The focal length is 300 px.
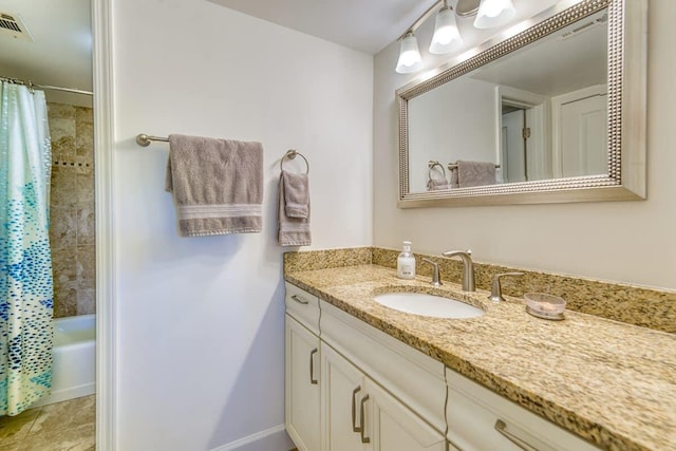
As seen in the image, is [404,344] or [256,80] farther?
[256,80]

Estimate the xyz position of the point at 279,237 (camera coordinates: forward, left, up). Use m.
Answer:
(1.43, 0.28, -0.06)

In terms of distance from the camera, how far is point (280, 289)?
1.51 metres

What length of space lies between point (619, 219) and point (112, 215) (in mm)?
1717

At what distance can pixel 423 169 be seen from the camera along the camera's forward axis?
1491 mm

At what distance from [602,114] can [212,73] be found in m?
1.47

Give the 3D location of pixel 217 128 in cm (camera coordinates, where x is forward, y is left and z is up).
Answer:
(135, 55, 44)

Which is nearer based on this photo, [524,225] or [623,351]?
[623,351]

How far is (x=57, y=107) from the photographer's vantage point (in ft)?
7.72

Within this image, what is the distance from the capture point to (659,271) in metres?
0.78

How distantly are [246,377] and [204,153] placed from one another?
1059 mm

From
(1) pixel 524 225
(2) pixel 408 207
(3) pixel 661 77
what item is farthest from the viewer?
(2) pixel 408 207

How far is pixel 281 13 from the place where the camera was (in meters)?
1.40

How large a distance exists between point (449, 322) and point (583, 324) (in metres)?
0.36

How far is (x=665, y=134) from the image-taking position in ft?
2.50

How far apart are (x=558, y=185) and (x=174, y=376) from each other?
5.43 feet

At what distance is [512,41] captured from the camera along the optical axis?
1070mm

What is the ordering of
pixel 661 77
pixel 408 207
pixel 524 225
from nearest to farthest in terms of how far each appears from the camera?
pixel 661 77
pixel 524 225
pixel 408 207

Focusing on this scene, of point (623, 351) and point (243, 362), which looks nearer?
point (623, 351)

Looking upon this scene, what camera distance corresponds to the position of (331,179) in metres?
1.65

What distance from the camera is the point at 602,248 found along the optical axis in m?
0.88

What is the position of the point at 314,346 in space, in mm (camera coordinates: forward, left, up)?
(1228, 99, -504)

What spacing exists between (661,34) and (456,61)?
0.64m
